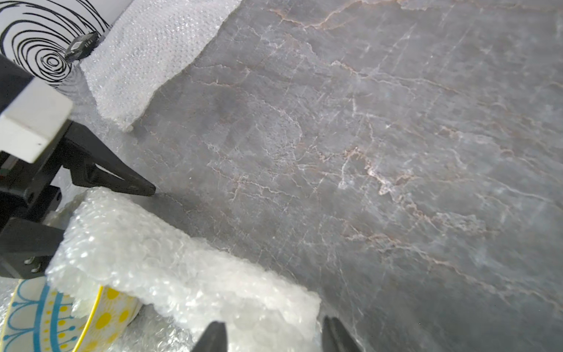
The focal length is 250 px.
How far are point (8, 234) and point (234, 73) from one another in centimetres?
21.2

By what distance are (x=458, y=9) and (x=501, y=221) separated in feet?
0.452

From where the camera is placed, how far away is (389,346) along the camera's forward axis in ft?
0.394

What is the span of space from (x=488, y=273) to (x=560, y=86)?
0.099 metres

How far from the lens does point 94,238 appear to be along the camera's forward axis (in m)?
0.140

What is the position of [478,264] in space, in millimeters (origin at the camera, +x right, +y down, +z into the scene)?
(94, 39, 119)

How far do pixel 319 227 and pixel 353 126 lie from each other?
70mm

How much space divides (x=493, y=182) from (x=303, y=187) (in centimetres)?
10.3

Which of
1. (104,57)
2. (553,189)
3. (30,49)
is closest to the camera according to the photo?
(553,189)

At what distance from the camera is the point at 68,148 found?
194 mm

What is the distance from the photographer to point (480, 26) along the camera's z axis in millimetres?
166

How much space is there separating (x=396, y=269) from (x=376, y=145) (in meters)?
0.072

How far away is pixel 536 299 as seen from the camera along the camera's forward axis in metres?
0.106

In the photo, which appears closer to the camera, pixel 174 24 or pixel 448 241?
pixel 448 241

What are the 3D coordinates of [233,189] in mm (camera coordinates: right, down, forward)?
(-40, 11, 202)

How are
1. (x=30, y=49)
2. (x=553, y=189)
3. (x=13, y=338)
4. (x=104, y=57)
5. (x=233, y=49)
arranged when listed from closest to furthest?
(x=553, y=189) → (x=13, y=338) → (x=233, y=49) → (x=104, y=57) → (x=30, y=49)

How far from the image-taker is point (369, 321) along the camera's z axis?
5.02 inches

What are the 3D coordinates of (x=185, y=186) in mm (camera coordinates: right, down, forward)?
(-90, 9, 228)

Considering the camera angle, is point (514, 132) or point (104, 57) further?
point (104, 57)

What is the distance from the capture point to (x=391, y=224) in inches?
5.58

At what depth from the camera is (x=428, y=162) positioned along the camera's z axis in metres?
0.146

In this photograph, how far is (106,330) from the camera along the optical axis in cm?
15.1

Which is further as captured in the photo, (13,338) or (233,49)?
(233,49)
